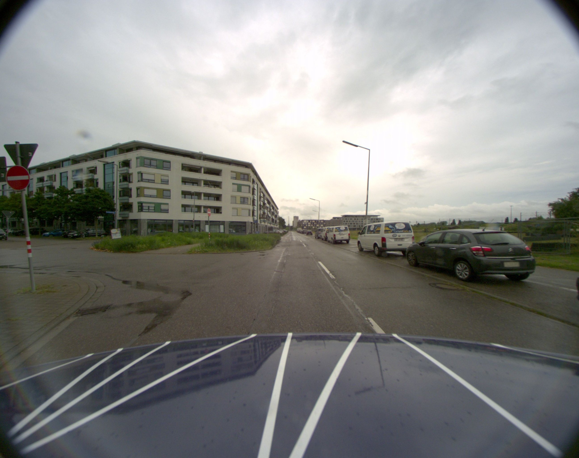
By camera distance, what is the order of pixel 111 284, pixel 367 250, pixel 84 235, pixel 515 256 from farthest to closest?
pixel 84 235 → pixel 367 250 → pixel 111 284 → pixel 515 256

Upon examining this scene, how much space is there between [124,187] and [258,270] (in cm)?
4382

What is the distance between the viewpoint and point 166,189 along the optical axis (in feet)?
130

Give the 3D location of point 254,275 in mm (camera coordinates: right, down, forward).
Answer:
(-1345, 1635, 7594)

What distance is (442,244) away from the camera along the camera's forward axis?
22.7 feet

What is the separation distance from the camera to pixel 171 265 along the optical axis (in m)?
9.70

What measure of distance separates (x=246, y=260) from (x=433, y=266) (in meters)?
8.48

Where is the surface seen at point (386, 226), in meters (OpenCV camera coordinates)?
(5.30, -0.25, 11.22)

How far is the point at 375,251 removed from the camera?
469 inches

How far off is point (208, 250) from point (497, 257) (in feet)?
45.7

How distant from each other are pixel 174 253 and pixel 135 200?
3350 cm

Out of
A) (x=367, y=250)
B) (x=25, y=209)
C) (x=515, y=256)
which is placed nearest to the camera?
(x=515, y=256)

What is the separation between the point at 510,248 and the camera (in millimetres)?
5457

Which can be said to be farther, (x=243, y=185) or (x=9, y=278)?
(x=243, y=185)

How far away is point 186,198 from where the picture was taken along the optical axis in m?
44.3

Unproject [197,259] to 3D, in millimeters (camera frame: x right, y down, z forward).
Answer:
(-5197, 1569, 11369)

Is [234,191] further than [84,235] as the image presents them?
Yes

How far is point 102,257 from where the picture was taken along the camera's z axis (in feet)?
39.8

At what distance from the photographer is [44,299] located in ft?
16.2

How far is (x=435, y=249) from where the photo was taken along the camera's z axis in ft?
22.7

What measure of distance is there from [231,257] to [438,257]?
32.9 ft

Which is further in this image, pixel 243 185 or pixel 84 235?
pixel 243 185

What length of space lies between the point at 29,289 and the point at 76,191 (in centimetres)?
4818
